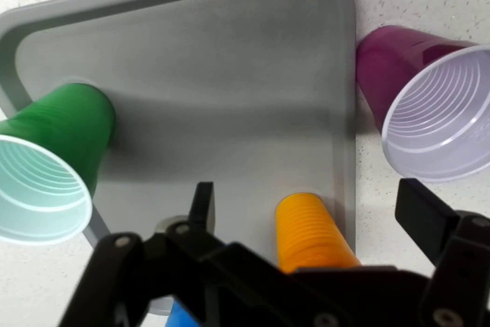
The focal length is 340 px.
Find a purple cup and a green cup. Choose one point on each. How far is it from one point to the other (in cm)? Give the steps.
Purple cup: pixel (448, 88), depth: about 25.2 cm
Green cup: pixel (20, 169), depth: about 26.7 cm
Gap across the image: about 33.3 cm
Depth gap = 26.7 - 25.2 = 1.5 cm
Distance = sqrt(gap across the image^2 + depth gap^2) = sqrt(33.3^2 + 1.5^2) = 33.3 cm
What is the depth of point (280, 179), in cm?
37.0
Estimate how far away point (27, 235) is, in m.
0.243
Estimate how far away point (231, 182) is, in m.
0.370
